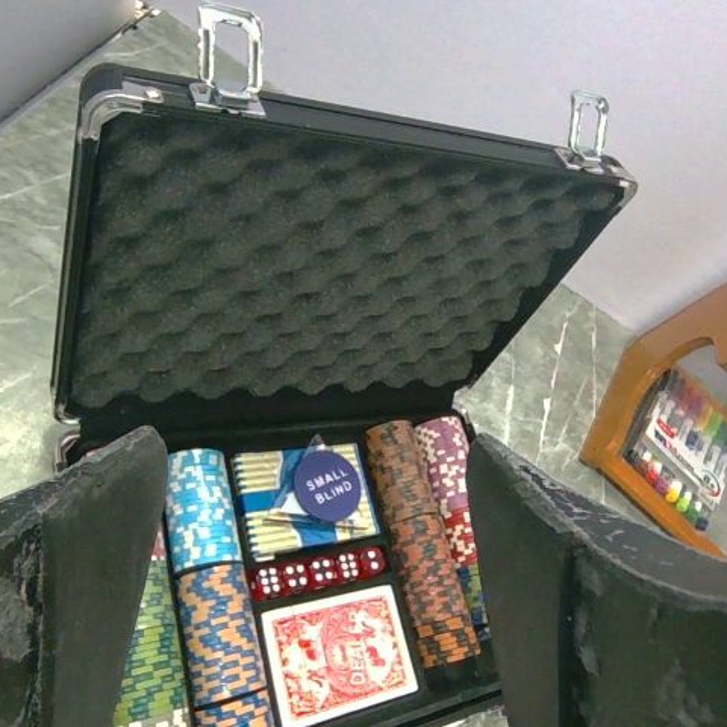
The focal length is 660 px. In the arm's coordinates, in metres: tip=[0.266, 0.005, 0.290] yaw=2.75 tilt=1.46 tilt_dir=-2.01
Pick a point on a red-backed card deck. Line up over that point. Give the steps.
Red-backed card deck: at (336, 650)
Going straight down, the gripper lands at: (117, 632)
Error right in the image ≈ 0.126 m
Error up in the image ≈ -0.001 m
Image right, in the arm's axes = (cos(yaw), sin(yaw)) = (cos(2.75), sin(2.75)) = (-0.924, 0.382)
Image up, in the arm's axes = (-sin(yaw), cos(yaw)) = (-0.382, -0.924)
Move = error right × image right + error up × image up = 0.126 × (-0.924, 0.382) + (-0.001) × (-0.382, -0.924) = (-0.116, 0.049) m
Target = tip + move = (0.266, 0.005) + (-0.116, 0.049) = (0.150, 0.054) m
Length of the move = √((-0.116)² + 0.049²) = 0.126 m
Lined up to begin with (within 0.02 m)? 0.126 ≥ 0.02, so no
